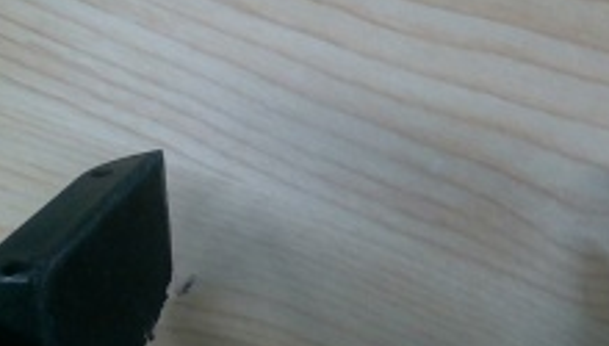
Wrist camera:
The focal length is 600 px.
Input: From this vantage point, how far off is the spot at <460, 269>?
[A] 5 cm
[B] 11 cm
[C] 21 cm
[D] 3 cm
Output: B
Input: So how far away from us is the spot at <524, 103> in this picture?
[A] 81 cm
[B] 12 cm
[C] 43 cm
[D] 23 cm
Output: B
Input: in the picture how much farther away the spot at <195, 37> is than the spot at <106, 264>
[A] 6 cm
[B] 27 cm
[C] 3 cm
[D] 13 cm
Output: A
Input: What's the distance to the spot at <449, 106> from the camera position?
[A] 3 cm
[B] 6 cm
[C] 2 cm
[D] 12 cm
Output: D
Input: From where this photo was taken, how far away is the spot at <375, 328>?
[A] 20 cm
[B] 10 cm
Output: B
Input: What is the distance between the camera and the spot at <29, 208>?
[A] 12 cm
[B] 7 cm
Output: A
